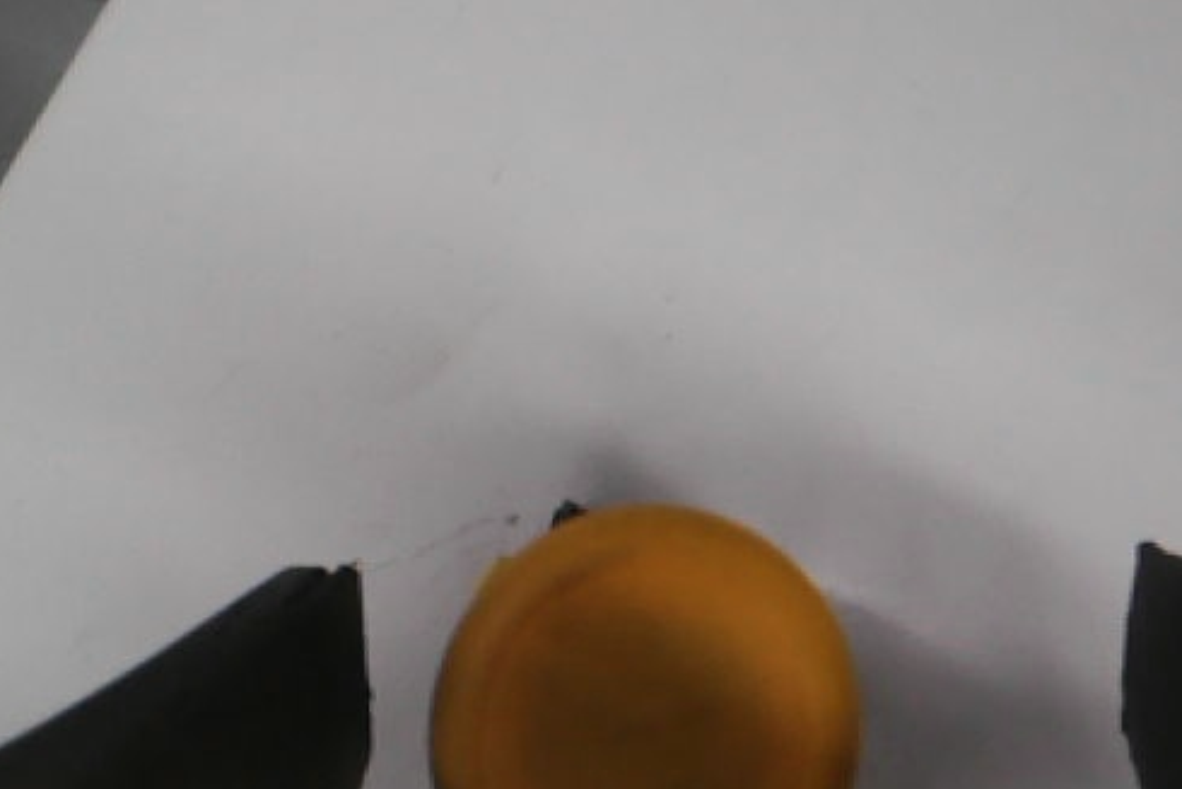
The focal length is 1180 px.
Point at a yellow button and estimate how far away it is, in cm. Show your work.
Pixel: (650, 712)
Edges: (432, 732), (857, 732)
Size in pixels = 857 - 432 = 425 px
True size ≈ 3.8 cm
Distance = focal length × true size / size in pixels = 1180 × 3.8 / 425 = 10.6 cm
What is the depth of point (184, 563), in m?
0.176
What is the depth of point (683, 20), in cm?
19.3
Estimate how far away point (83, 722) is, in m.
0.077
